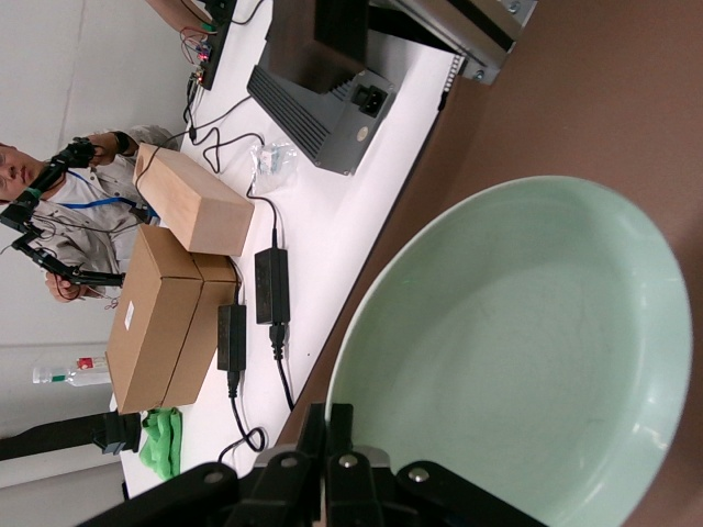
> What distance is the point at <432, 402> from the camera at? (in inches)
around 6.6 in
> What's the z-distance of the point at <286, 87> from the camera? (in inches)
around 21.6 in
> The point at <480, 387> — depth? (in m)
around 0.173 m
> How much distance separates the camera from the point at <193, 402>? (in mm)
around 822 mm
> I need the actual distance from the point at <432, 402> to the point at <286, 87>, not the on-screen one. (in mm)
around 491 mm
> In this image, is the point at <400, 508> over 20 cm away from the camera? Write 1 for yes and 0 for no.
0
